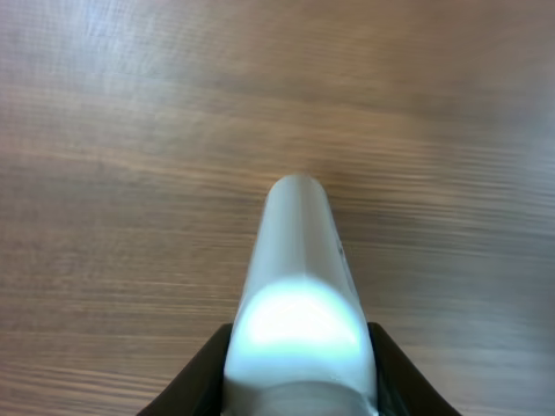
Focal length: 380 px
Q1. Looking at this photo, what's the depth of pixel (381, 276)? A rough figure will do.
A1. 0.21 m

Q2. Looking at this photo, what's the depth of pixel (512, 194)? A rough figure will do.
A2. 0.19 m

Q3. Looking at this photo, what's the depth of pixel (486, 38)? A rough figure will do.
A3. 0.17 m

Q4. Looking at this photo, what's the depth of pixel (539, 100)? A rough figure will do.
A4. 0.17 m

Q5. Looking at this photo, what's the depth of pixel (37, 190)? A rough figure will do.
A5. 0.20 m

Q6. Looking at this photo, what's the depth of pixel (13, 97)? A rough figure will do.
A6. 0.18 m

